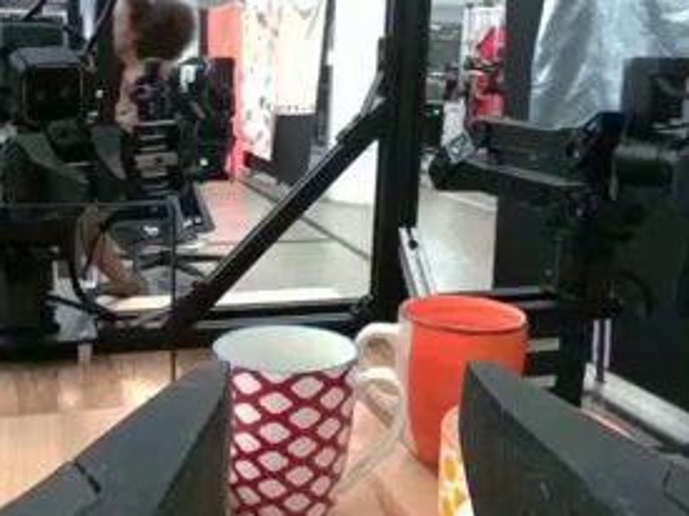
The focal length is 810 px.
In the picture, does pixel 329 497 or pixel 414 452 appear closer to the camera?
pixel 329 497

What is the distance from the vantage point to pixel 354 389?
47.4 cm

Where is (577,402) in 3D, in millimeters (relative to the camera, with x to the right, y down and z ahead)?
(251, 157, 903)

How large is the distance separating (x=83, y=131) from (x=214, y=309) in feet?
0.888

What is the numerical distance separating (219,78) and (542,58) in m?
1.543

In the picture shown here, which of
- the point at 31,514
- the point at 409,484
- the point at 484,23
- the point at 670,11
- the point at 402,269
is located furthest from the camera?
the point at 484,23

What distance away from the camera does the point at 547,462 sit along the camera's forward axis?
0.262ft

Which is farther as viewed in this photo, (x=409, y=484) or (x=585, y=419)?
(x=409, y=484)

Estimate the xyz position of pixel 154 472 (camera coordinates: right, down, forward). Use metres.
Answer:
(-0.017, 0.019, 0.071)

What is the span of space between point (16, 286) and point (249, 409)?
13.86 inches

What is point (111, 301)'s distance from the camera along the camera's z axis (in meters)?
0.790

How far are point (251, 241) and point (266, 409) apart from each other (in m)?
0.362

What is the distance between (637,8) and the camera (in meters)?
2.739

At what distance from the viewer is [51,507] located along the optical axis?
64mm

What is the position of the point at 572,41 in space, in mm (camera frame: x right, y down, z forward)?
(784, -751, 2871)

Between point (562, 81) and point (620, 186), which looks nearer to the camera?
point (620, 186)

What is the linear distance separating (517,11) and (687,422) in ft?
5.255

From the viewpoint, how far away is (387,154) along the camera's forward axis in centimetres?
81.8

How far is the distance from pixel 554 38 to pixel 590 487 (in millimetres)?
2985

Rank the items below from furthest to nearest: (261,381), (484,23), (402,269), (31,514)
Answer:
1. (484,23)
2. (402,269)
3. (261,381)
4. (31,514)

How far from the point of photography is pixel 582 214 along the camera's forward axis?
0.879 metres

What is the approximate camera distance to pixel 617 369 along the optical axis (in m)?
3.155

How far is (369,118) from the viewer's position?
810 millimetres
